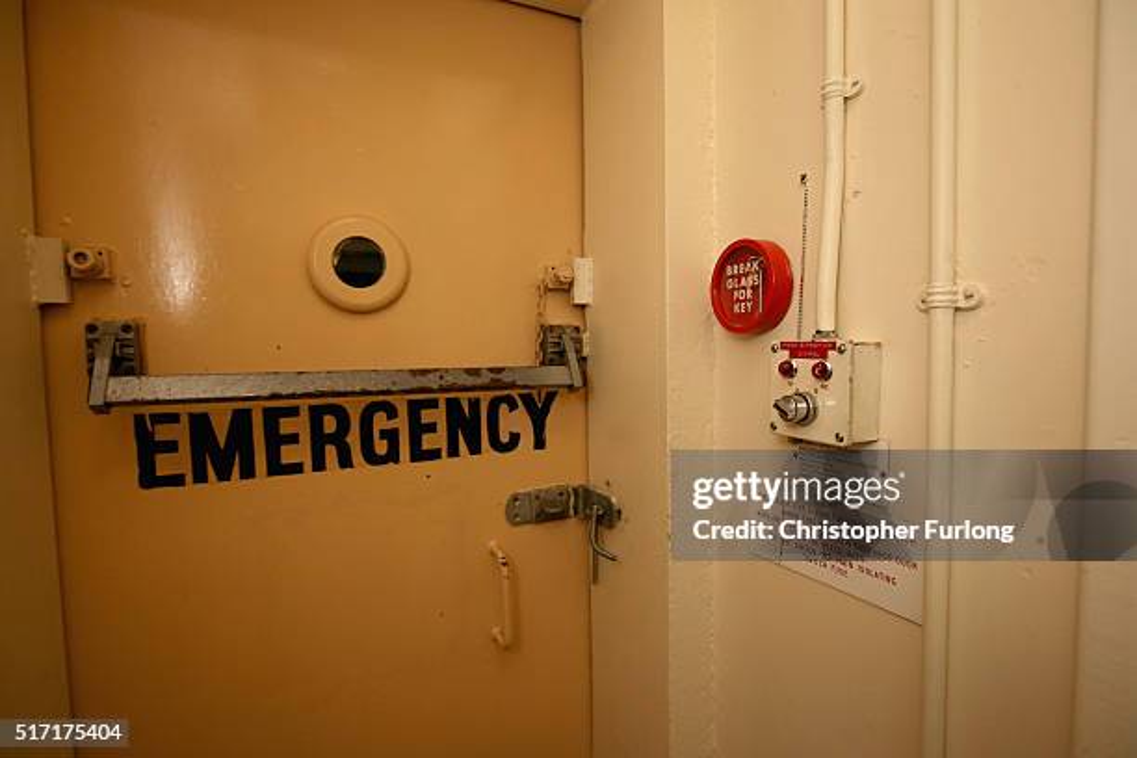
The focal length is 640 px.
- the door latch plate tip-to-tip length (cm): 19.4
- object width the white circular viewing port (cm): 15.6
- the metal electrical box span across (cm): 12.8
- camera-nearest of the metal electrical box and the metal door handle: metal electrical box
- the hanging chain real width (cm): 0.5
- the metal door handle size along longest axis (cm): 18.3
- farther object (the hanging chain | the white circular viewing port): white circular viewing port
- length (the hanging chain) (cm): 22.1
